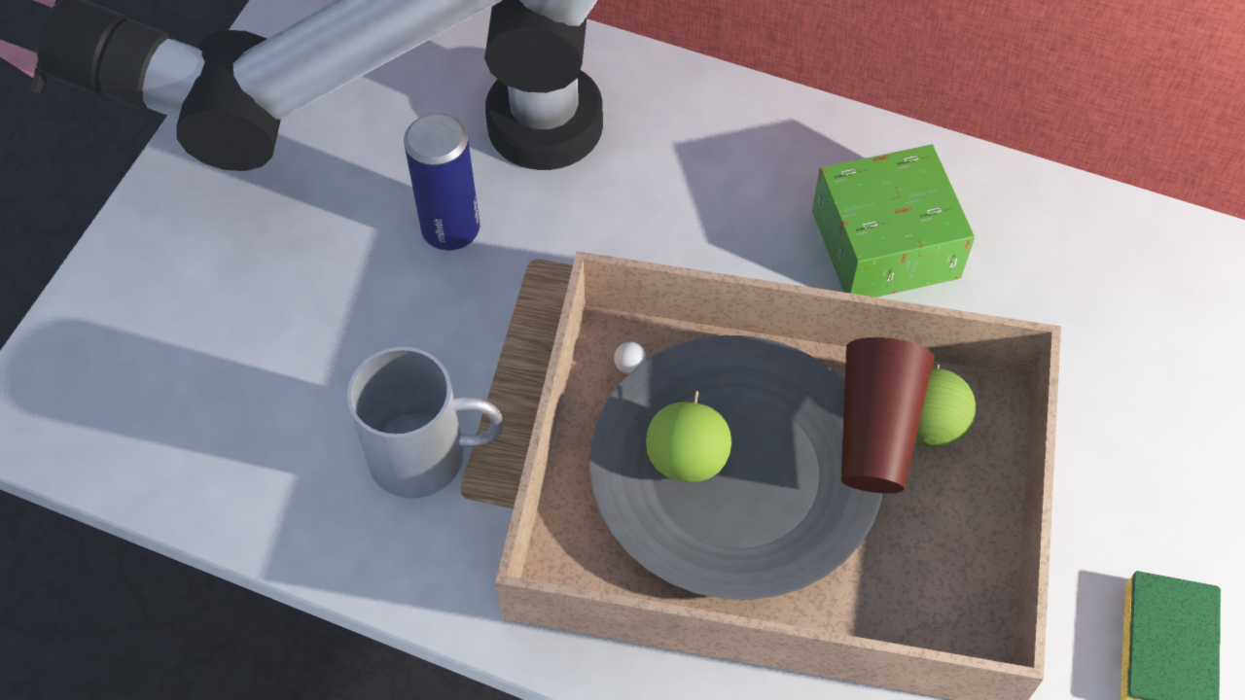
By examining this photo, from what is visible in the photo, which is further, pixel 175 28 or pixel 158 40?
pixel 175 28

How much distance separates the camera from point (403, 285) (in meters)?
1.360

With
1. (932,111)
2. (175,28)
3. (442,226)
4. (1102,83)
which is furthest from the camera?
(175,28)

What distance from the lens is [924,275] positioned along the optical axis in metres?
1.341

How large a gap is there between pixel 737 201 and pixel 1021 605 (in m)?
0.446

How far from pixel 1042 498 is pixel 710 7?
70.5cm

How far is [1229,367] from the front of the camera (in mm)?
1317

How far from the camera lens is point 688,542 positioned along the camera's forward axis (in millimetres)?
1219

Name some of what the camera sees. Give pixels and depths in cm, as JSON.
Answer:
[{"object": "plate", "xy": [764, 481], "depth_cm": 124.9}, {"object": "bulb", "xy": [629, 357], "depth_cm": 128.6}]

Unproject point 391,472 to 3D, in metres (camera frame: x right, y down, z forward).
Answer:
(-0.182, 0.097, 1.216)

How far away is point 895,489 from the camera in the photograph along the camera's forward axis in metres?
1.188

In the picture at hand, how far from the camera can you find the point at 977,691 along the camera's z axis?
114.3 cm

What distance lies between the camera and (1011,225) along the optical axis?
139.3cm

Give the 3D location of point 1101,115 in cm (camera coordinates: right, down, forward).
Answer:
(48.1, -23.6, 154.9)

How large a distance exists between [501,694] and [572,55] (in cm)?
112.2

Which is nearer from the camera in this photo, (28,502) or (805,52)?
(805,52)

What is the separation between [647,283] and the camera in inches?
50.96

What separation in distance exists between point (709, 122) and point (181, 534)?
1.988 ft
